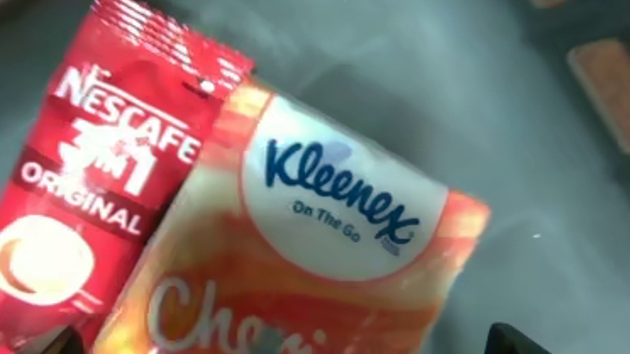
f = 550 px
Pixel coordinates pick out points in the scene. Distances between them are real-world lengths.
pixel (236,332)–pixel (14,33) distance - 2.8 in.
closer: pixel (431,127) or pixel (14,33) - Pixel (14,33).
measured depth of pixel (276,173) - 3.5 in.
